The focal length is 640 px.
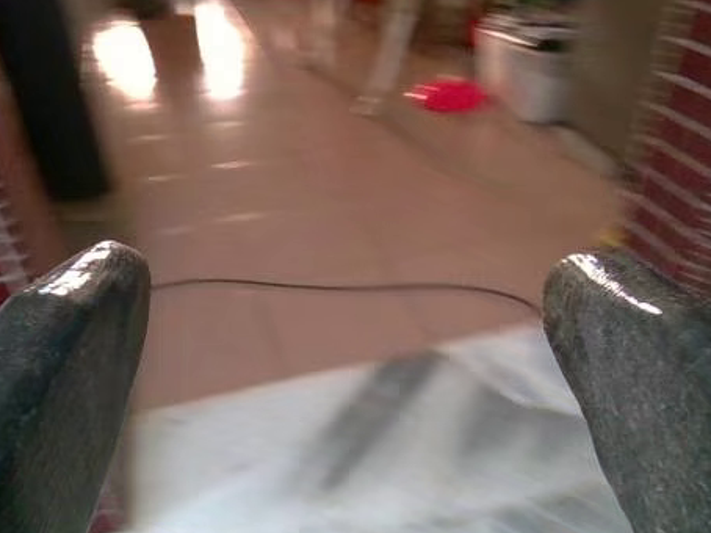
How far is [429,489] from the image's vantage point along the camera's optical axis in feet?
3.056

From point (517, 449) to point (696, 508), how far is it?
3.183 feet

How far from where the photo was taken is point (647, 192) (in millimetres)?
1044

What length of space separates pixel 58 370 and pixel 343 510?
90.3 cm

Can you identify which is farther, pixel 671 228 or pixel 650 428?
pixel 671 228

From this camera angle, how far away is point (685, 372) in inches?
2.83

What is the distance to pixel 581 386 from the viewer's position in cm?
9.6

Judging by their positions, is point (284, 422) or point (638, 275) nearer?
point (638, 275)

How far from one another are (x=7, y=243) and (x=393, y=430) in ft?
2.110

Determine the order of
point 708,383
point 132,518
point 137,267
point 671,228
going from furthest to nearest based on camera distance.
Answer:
1. point 671,228
2. point 132,518
3. point 137,267
4. point 708,383

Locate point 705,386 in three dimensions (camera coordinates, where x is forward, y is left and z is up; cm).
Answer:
(6.9, -3.5, -1.2)

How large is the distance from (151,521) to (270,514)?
16.6 centimetres

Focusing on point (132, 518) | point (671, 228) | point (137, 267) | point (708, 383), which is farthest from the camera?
point (671, 228)

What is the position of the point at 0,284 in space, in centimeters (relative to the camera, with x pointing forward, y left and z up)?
(59.4, 34.5, -1.8)

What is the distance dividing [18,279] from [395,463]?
1.968ft

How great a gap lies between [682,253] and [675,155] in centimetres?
14.6

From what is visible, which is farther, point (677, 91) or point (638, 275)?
point (677, 91)

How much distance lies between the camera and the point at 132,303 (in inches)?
3.42

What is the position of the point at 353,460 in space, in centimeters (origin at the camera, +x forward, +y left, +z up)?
(96.7, 0.6, -28.8)

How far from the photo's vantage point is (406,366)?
44.21 inches

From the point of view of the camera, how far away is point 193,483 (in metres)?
0.928

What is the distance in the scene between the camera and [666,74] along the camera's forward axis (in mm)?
975

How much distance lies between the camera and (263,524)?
883 mm
